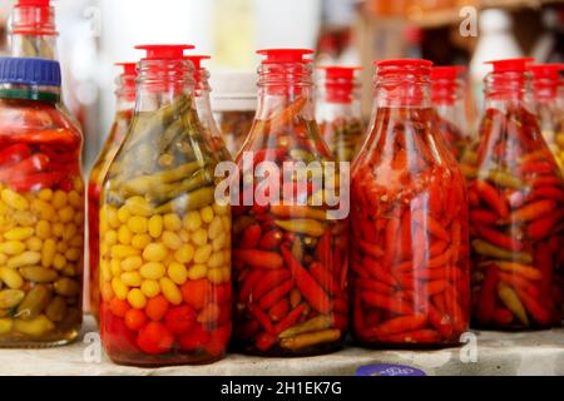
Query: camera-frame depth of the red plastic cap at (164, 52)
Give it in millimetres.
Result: around 817 mm
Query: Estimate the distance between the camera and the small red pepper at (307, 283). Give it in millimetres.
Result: around 829 mm
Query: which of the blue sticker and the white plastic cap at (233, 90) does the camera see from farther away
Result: the white plastic cap
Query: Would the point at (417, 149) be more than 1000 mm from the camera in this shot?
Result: no
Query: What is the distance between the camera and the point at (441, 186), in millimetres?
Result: around 848 mm
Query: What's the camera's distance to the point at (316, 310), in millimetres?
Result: around 832 mm
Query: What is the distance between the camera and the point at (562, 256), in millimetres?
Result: around 924 mm
